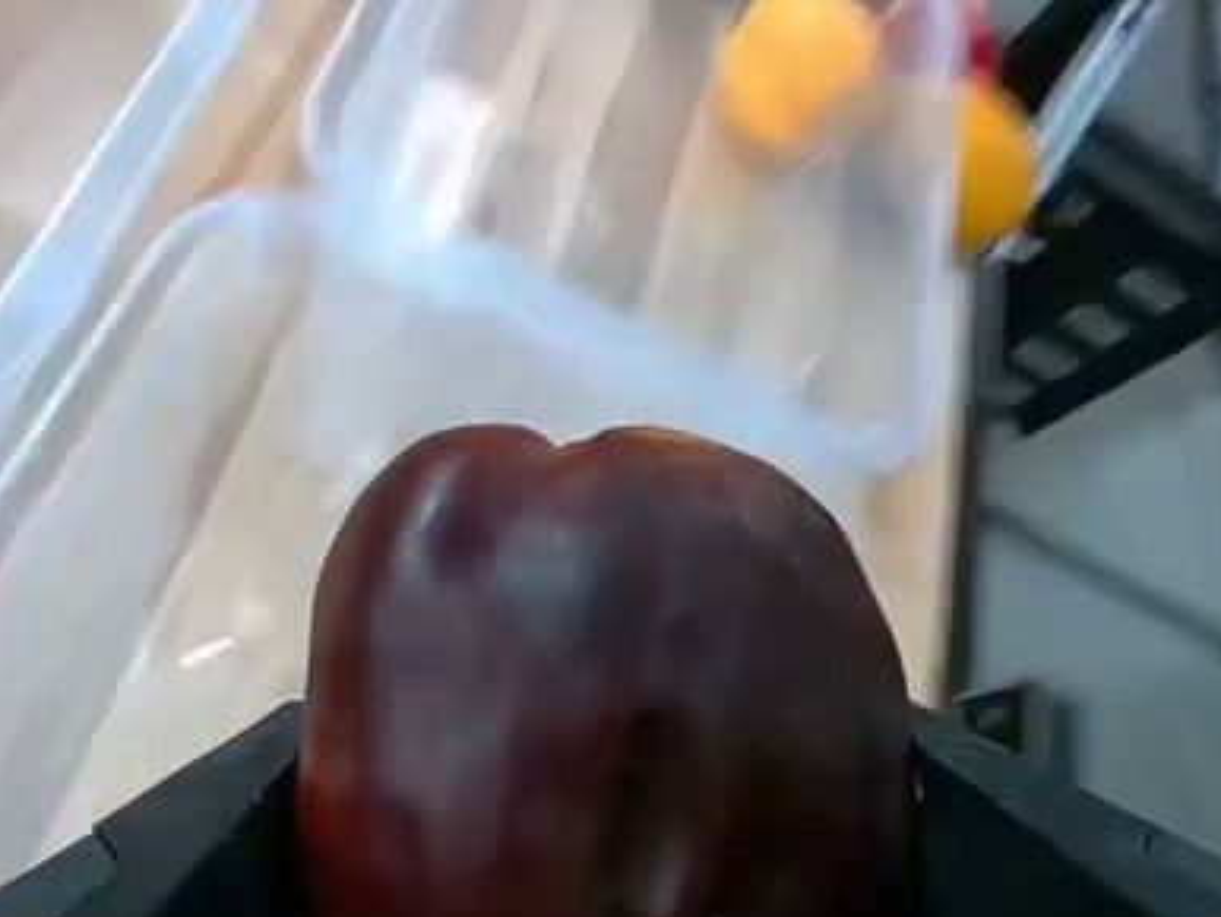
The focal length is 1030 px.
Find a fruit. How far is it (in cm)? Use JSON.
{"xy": [612, 811], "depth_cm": 7.9}
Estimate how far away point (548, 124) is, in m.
0.492
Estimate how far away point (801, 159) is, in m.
0.549
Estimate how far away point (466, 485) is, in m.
0.090
